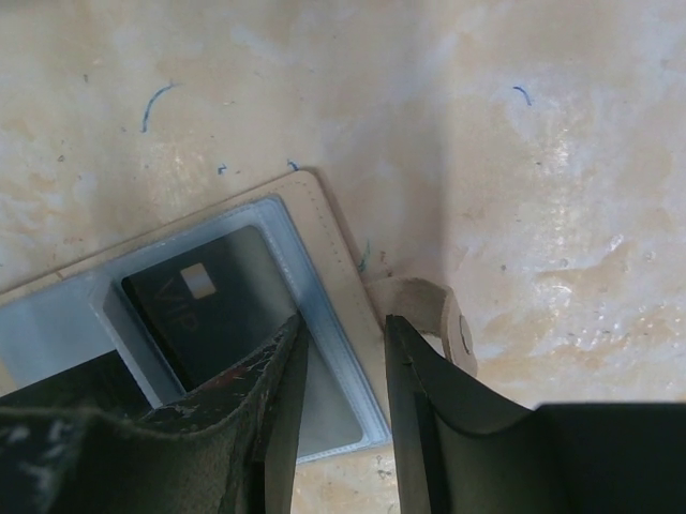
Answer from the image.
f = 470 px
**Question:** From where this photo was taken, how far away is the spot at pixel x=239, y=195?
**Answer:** 15 cm.

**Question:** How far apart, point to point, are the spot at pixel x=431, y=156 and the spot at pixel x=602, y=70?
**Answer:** 5 cm.

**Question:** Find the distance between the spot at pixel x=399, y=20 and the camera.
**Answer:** 12 cm.

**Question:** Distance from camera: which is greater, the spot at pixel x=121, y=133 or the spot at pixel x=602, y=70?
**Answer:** The spot at pixel x=121, y=133.

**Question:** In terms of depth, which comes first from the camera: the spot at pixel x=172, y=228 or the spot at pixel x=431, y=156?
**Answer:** The spot at pixel x=431, y=156.

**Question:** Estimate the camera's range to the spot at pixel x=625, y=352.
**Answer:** 14 cm.

